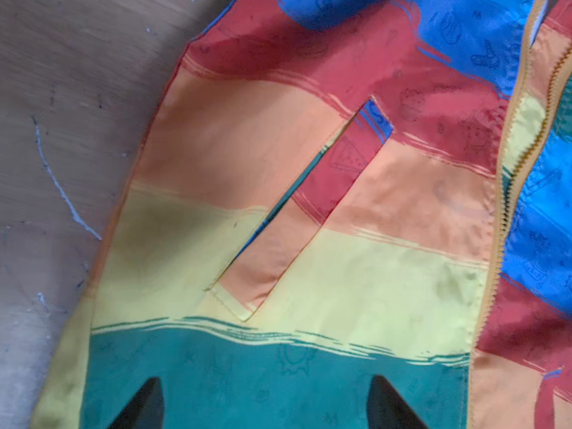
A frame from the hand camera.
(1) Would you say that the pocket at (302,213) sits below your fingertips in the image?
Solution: no
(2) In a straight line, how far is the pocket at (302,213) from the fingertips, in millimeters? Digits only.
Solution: 97
